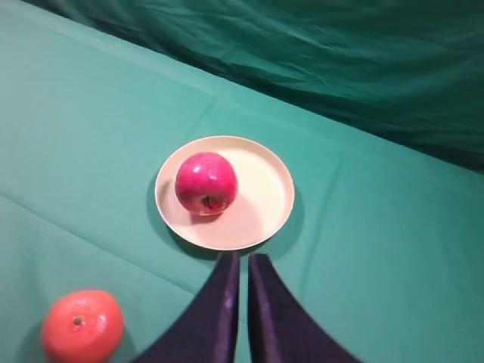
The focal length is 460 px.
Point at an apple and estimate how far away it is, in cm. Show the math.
Pixel: (206, 181)
Edge pixels: (206, 152), (206, 215)
Apparent span = 215 - 152 = 63 px
Real span: about 6.9 cm
Distance from the camera = focal length * real span / apparent span = 460 * 6.9 / 63 = 50.4 cm
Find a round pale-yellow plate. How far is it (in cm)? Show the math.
Pixel: (261, 208)
Edge pixels: (155, 192), (294, 192)
Apparent span = 294 - 155 = 139 px
Real span: about 16.4 cm
Distance from the camera = focal length * real span / apparent span = 460 * 16.4 / 139 = 54.3 cm
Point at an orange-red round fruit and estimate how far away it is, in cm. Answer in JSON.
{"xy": [83, 325], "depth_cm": 37.7}
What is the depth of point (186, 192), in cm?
47.6
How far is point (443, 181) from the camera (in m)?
0.609
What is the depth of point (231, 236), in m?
0.516
